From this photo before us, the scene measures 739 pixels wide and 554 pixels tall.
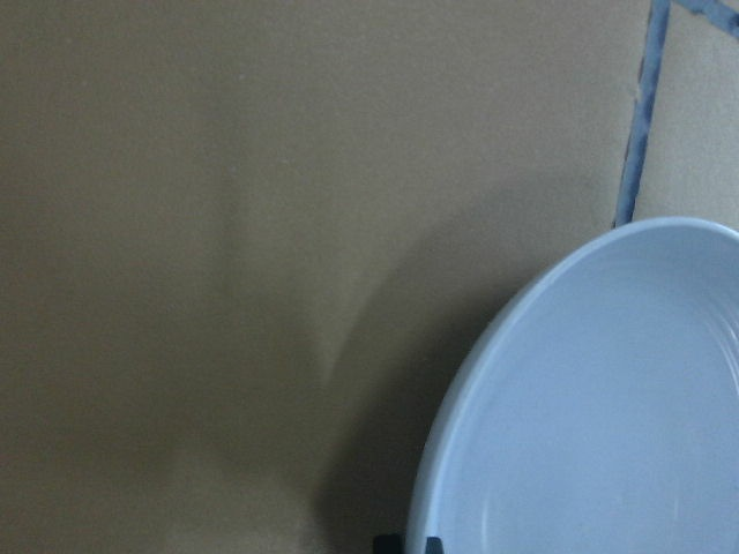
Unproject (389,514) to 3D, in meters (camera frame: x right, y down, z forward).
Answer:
(0.006, 0.072, 0.165)

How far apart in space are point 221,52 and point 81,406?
9.1cm

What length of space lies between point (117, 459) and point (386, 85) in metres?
0.121

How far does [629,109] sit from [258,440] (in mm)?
171

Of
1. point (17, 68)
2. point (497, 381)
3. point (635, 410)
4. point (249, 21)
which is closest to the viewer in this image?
point (17, 68)

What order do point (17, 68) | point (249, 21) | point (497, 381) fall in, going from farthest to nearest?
point (497, 381), point (249, 21), point (17, 68)

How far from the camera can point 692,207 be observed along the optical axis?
215mm

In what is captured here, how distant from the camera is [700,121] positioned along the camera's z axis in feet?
0.699

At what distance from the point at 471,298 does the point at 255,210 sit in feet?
0.243

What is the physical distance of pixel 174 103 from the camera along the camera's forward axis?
128 mm

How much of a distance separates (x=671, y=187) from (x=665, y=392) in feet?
0.266

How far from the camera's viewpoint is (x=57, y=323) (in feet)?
0.399

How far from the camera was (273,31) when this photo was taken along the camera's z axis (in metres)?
0.137

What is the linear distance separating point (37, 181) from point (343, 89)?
7.8 cm

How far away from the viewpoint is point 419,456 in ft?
0.552

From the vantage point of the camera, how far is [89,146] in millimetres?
121

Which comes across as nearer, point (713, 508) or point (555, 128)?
point (555, 128)

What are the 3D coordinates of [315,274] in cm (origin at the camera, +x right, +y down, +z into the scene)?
(-1.5, -0.2, 14.8)

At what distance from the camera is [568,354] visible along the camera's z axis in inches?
7.43

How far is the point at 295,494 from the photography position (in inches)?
5.95

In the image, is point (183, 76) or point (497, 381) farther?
point (497, 381)

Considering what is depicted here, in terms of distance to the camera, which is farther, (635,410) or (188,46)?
(635,410)

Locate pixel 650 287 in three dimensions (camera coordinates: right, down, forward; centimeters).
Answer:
(10.4, 0.3, 20.0)
